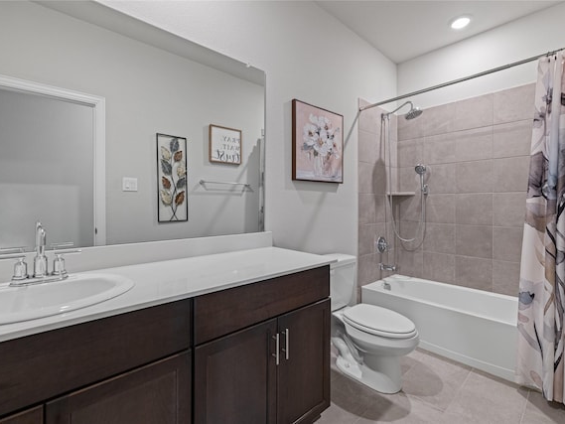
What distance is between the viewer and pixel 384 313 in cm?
199

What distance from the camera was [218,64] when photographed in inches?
65.6

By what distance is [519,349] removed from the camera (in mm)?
1826

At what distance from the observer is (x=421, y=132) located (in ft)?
9.48

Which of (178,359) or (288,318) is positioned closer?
(178,359)

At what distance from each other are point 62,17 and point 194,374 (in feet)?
4.74

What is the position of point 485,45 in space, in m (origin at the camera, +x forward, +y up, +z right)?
(2.52, 1.42, 1.73)

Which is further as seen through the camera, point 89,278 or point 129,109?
point 129,109

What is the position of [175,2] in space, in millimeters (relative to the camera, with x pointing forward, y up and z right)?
(1500, 1043, -534)

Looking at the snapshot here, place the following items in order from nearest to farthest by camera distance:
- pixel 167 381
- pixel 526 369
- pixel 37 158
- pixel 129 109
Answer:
pixel 167 381
pixel 37 158
pixel 129 109
pixel 526 369

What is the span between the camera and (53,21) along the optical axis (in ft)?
3.86

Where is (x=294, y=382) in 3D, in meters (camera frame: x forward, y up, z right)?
(1.35, -0.77, 0.05)

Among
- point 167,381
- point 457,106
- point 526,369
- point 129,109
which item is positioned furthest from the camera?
point 457,106

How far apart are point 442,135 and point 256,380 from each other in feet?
8.57

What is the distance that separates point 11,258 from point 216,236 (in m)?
0.83

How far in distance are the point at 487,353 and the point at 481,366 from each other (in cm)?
11

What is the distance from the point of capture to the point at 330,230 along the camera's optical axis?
2347 millimetres

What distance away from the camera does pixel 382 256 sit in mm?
2912

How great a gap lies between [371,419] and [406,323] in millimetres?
564

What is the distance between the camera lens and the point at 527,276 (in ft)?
5.95

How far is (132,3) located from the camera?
137 cm

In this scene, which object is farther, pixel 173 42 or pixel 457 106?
pixel 457 106

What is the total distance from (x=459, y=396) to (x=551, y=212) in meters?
1.22
